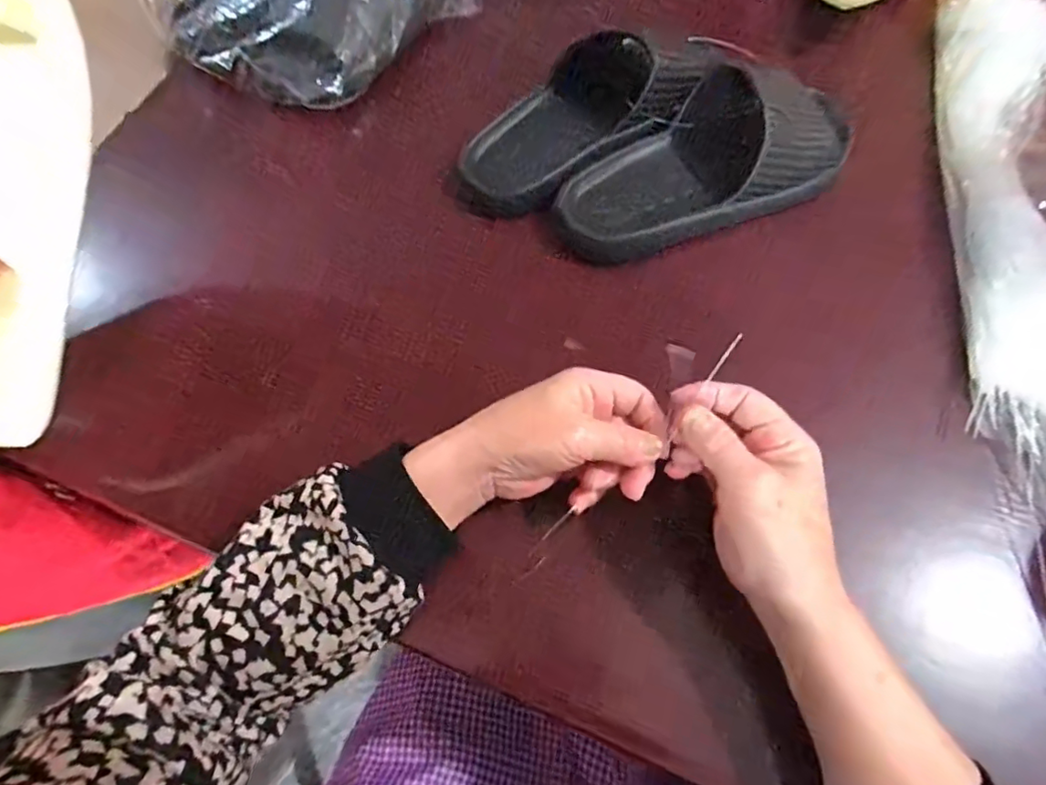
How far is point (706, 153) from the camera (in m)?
0.419
